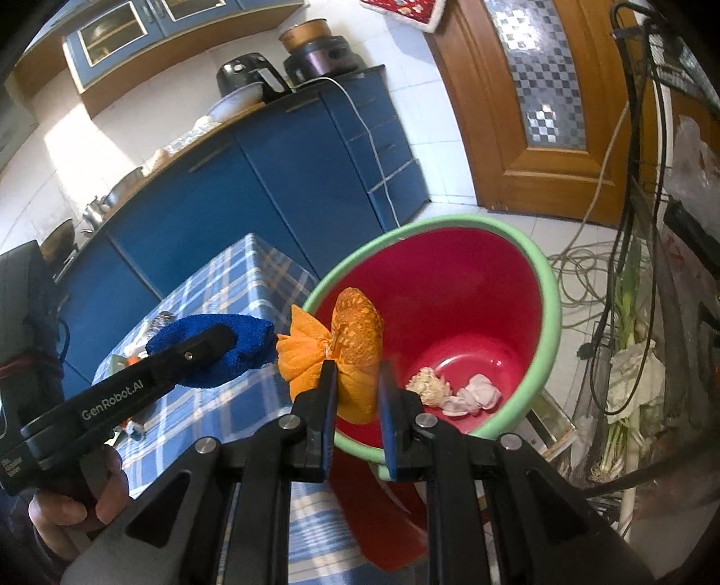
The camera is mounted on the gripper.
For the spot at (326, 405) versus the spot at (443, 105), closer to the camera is the spot at (326, 405).
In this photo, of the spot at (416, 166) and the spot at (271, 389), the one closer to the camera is the spot at (271, 389).
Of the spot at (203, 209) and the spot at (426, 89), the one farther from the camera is the spot at (426, 89).
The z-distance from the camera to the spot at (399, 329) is 15.2 inches.
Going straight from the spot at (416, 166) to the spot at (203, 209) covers 40.4 inches.
